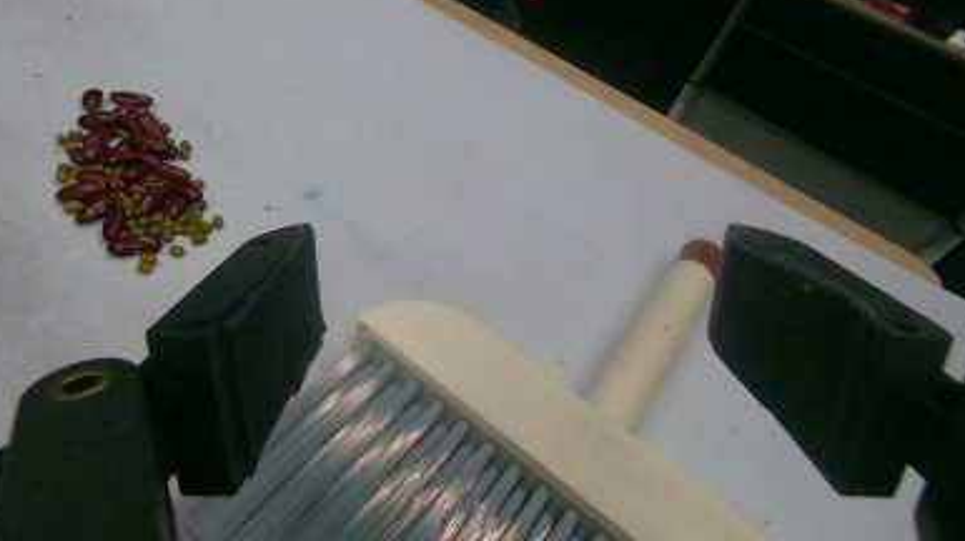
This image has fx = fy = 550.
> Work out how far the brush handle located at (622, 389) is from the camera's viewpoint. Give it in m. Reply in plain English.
In this image, the depth of the brush handle located at (622, 389) is roughly 0.206 meters.
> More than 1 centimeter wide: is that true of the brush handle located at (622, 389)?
Yes
